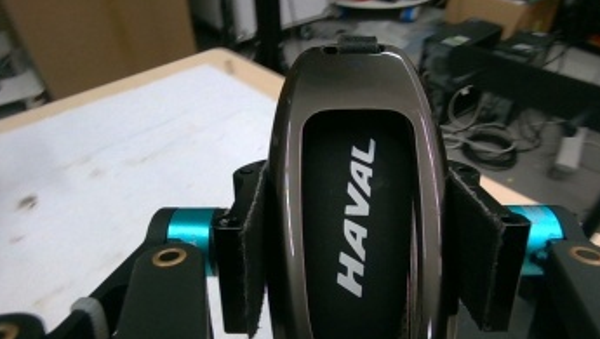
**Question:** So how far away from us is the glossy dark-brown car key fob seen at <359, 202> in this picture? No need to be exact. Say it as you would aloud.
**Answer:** Eight centimetres.

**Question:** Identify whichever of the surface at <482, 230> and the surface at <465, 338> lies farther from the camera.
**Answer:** The surface at <465, 338>.

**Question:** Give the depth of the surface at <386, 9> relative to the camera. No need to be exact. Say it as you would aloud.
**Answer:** Two hundred eighty-one centimetres.

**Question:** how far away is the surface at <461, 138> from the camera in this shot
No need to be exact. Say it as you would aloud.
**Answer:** One hundred sixty-three centimetres.

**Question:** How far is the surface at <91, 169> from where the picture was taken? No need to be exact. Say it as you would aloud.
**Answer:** Forty-seven centimetres.

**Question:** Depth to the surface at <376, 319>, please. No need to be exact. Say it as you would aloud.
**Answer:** Eight centimetres.

